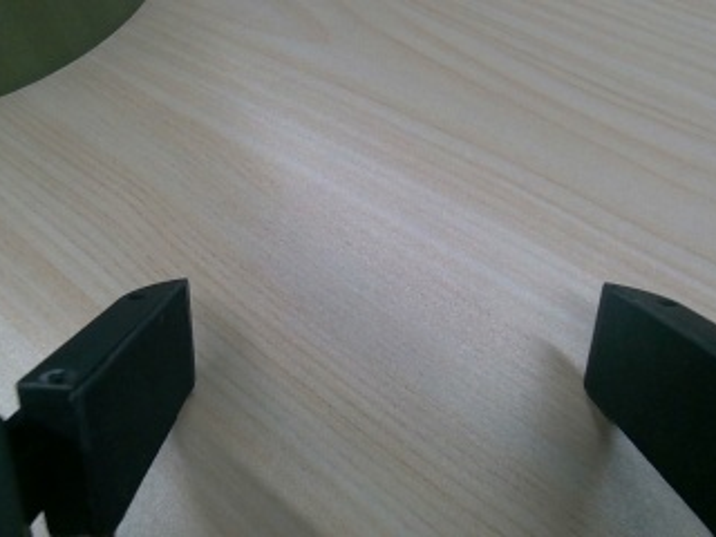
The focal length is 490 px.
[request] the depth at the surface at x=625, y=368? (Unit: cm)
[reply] 8.0 centimeters
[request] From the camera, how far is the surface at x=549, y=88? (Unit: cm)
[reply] 14.8 centimeters
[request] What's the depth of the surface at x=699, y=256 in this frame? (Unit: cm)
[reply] 12.1 centimeters
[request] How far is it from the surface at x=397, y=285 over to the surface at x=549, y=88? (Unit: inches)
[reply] 3.2 inches
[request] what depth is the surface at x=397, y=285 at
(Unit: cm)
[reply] 11.5 centimeters
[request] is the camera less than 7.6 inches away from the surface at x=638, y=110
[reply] yes
